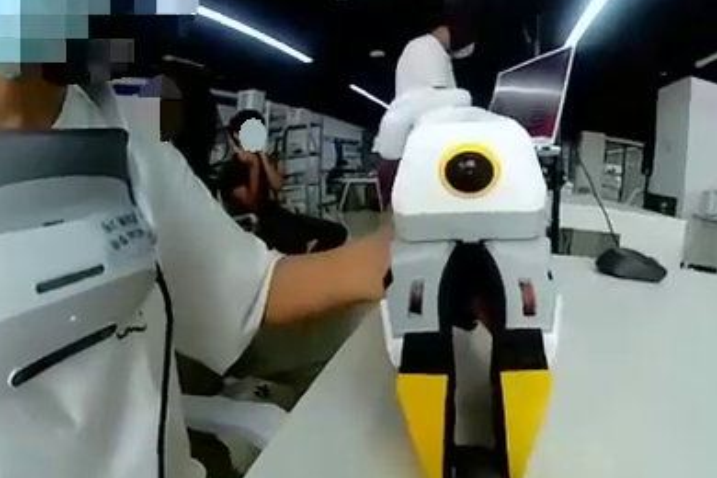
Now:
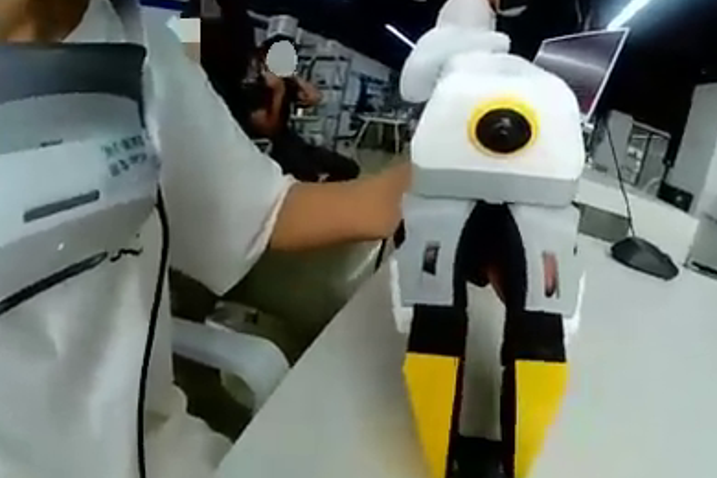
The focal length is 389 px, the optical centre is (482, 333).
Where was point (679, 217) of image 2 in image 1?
[666, 223]
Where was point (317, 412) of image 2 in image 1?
[319, 444]
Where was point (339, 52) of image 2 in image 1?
[309, 119]
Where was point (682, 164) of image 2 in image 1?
[660, 170]
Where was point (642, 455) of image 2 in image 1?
[644, 440]
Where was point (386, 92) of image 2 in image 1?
[362, 152]
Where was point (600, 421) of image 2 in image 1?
[597, 417]
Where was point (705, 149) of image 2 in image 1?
[678, 150]
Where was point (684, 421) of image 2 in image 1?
[685, 404]
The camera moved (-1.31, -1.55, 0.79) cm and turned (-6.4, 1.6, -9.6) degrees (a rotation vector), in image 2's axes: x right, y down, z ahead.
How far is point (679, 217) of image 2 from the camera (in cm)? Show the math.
Same point in image 1: (666, 223)
Lens distortion: too large to triangulate
Depth ≈ 184.7 cm
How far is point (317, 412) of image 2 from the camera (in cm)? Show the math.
Same point in image 1: (319, 444)
Lens distortion: too large to triangulate
Depth ≈ 15.6 cm
